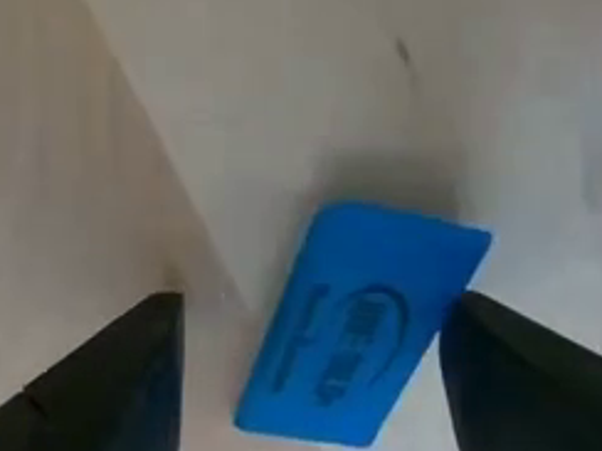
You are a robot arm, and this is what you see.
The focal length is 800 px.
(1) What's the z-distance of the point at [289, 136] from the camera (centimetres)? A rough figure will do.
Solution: 9 centimetres.
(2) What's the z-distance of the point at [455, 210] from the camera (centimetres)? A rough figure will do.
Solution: 10 centimetres.
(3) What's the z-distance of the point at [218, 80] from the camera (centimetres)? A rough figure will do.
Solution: 9 centimetres.
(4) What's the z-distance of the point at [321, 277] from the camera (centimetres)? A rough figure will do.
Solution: 10 centimetres.
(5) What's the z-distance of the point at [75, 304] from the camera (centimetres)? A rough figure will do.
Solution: 11 centimetres.
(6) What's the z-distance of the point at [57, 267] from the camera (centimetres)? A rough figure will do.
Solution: 10 centimetres.
